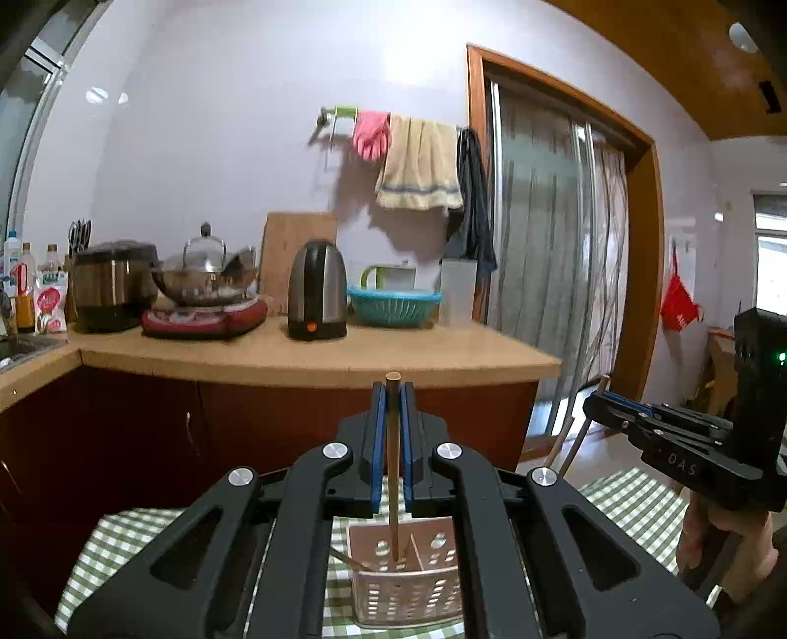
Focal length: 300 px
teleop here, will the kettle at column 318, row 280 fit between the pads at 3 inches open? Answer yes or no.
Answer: no
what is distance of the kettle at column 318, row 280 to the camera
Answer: 0.636 meters
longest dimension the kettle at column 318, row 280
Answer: 0.218 meters
